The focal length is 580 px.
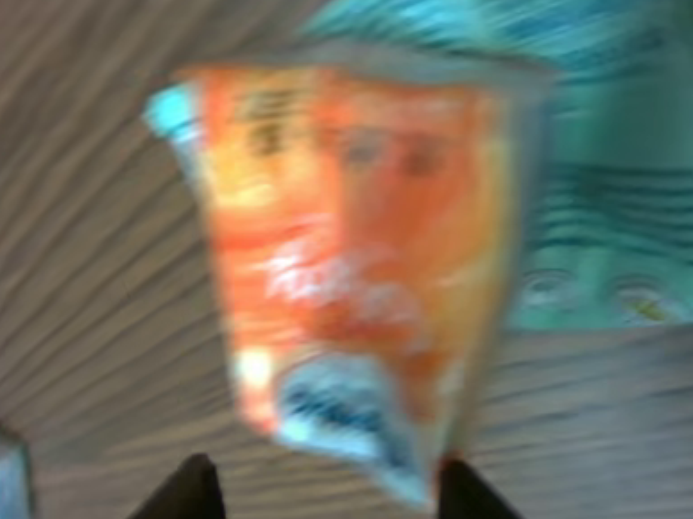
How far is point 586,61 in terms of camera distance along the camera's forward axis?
0.080 meters

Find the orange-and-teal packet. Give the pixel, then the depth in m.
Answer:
(350, 278), 0.090 m

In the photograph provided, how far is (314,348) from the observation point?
10.0 centimetres

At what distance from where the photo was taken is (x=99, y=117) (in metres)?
0.160

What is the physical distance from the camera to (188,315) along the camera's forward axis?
184 millimetres

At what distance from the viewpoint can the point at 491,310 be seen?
0.296ft

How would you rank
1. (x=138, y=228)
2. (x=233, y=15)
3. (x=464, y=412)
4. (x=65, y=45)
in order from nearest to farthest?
(x=464, y=412) → (x=233, y=15) → (x=65, y=45) → (x=138, y=228)

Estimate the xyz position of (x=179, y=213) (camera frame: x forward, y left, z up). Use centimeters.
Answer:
(16.6, 4.7, 1.3)

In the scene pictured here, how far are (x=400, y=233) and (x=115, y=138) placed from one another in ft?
0.361

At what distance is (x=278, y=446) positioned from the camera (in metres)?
0.199

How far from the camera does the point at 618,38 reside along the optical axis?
77 millimetres

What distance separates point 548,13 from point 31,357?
228 mm

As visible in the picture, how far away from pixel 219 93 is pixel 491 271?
4.8 cm

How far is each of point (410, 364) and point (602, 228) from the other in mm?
39

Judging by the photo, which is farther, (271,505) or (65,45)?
(271,505)

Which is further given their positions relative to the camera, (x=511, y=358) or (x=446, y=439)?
(x=511, y=358)

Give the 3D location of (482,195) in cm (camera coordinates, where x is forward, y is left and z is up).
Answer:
(8.0, -1.9, 0.9)

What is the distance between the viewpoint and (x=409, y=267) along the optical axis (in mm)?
86
